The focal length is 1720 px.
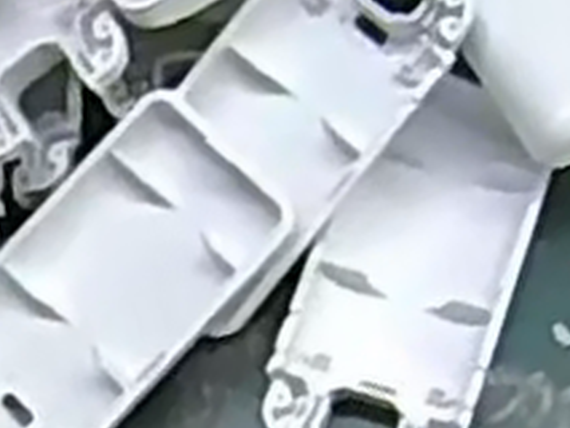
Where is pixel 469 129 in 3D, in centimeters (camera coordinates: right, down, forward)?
(4.3, -2.0, 39.9)

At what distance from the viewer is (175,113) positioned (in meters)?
0.38

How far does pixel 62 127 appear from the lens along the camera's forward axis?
15.73 inches

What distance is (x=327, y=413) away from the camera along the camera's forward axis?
1.240 feet

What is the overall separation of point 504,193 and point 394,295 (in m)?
0.04

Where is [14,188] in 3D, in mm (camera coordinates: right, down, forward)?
(-60, -6, 394)

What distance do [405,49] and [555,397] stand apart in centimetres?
8.5

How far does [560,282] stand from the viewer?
0.39 m

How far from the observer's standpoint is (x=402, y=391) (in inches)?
14.94

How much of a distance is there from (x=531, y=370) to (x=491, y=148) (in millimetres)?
52

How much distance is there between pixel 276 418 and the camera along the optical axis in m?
0.37

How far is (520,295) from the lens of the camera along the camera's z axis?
39.3 cm

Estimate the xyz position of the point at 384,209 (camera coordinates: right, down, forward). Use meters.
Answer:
(0.023, -0.001, 0.403)

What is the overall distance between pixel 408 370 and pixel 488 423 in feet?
0.07

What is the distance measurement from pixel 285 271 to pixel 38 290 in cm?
5.3

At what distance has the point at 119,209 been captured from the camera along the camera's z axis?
38.0 cm

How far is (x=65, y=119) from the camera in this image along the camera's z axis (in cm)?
40.0
